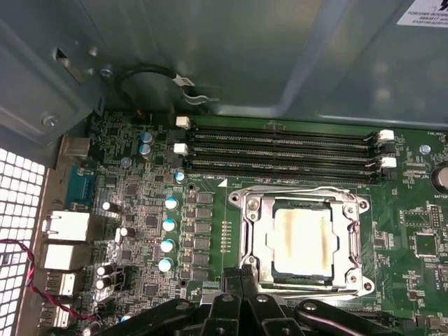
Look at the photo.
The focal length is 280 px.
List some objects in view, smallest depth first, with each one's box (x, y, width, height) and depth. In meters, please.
black cable: [114, 64, 64, 49], 0.158 m
silver ethernet port: [43, 211, 62, 30], 0.165 m
blue-topped capacitor: [158, 258, 16, 14], 0.181 m
blue-topped capacitor: [160, 239, 15, 14], 0.184 m
metal cpu socket bracket: [229, 186, 145, 114], 0.187 m
blue-topped capacitor: [162, 218, 14, 14], 0.187 m
blue-topped capacitor: [165, 197, 13, 13], 0.191 m
green computer motherboard: [66, 111, 382, 224], 0.194 m
blue-topped capacitor: [174, 172, 12, 11], 0.195 m
blue-topped capacitor: [139, 144, 12, 16], 0.199 m
black memory slot: [186, 162, 189, 22], 0.201 m
blue-topped capacitor: [140, 132, 14, 13], 0.202 m
black memory slot: [192, 158, 184, 17], 0.206 m
black memory slot: [189, 151, 182, 20], 0.207 m
black memory slot: [190, 145, 182, 19], 0.208 m
black memory slot: [194, 127, 173, 19], 0.209 m
black memory slot: [191, 139, 177, 19], 0.209 m

